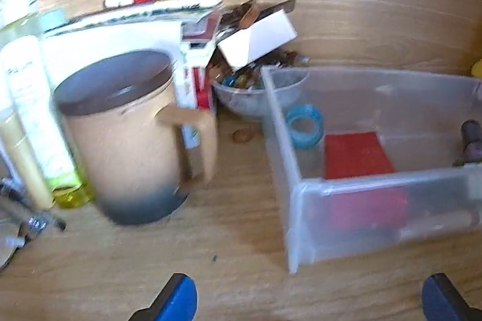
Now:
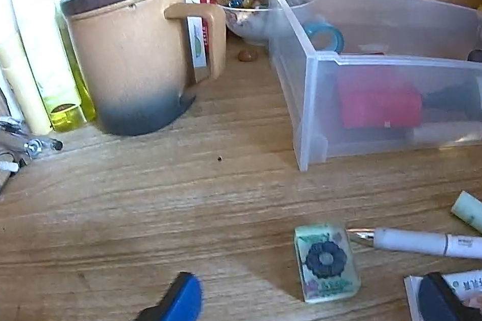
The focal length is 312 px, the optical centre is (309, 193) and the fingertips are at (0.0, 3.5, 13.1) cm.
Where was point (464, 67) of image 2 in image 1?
[448, 176]
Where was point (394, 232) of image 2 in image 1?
out of view
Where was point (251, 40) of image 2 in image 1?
[246, 117]
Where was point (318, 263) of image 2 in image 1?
out of view
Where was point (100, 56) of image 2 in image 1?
[96, 156]
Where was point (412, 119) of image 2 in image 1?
[397, 222]
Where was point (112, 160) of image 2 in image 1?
[114, 249]
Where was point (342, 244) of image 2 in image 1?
out of view
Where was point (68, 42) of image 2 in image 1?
[65, 130]
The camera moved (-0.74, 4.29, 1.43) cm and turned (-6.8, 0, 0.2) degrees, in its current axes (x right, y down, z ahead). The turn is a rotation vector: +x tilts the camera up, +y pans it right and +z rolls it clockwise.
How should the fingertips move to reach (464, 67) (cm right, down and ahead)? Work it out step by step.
Match in image 1: (448, 176)
Lens distortion: too large to triangulate
Depth by eye ≈ 15.5 cm
Right of the camera ≈ 9.0 cm
Down from the camera ≈ -7.4 cm
From the fingertips = (right, down, depth) - fingertips = (9.0, -7.4, 15.5) - (0.0, 3.5, 13.1) = (9.0, -10.9, 2.4) cm
Between the fingers? no
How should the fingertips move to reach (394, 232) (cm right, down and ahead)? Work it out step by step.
Match in image 1: out of view, so can't triangulate
Depth by eye ≈ 15.5 cm
Right of the camera = (x - centre x) × depth / focal length = (394 - 309) × 15.5 / 312 = 4.2 cm
Down from the camera = (y - centre y) × depth / focal length = (232 - 193) × 15.5 / 312 = 1.9 cm
From the fingertips = (right, down, depth) - fingertips = (4.2, 1.9, 15.5) - (0.0, 3.5, 13.1) = (4.2, -1.6, 2.4) cm
Between the fingers? no
